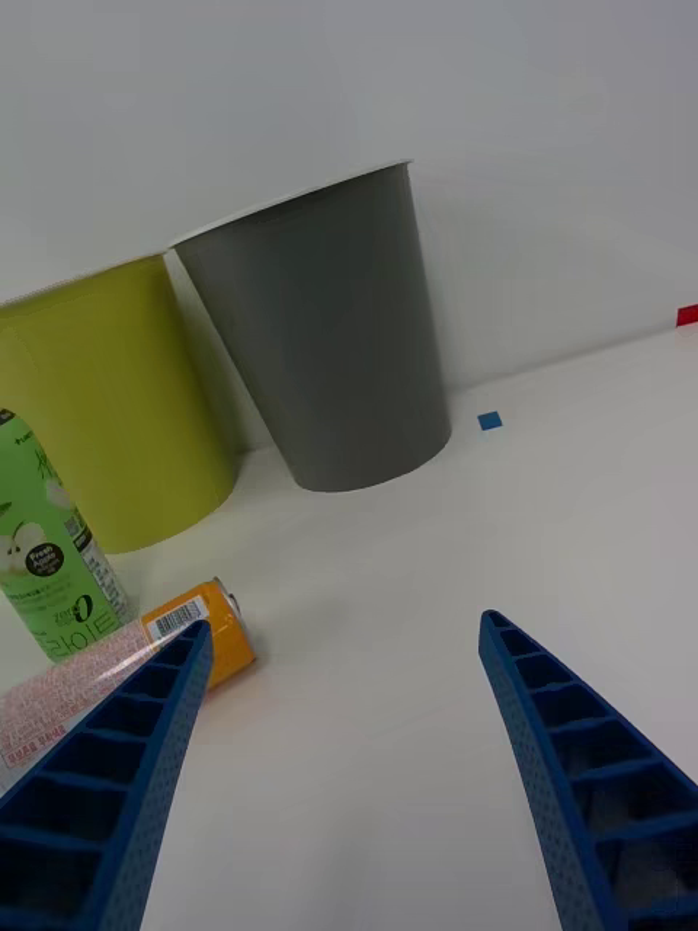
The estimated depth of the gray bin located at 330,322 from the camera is 0.416 meters.
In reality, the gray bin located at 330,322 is 0.162 meters wide.
